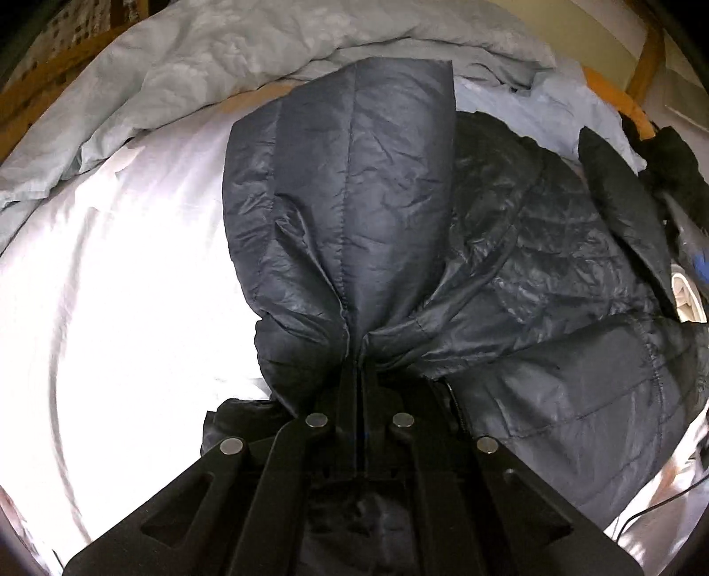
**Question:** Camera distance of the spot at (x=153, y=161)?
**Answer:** Around 8.1 inches.

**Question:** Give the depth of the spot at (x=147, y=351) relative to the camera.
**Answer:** 4.9 inches or so.

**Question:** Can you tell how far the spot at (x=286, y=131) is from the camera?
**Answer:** The spot at (x=286, y=131) sits about 4.6 inches away.

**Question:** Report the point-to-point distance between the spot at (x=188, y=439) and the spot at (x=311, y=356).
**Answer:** Straight line: 3.2 inches.

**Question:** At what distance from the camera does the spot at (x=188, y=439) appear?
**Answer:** Roughly 4.1 inches from the viewpoint.

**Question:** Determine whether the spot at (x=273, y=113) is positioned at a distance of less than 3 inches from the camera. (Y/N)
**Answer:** N

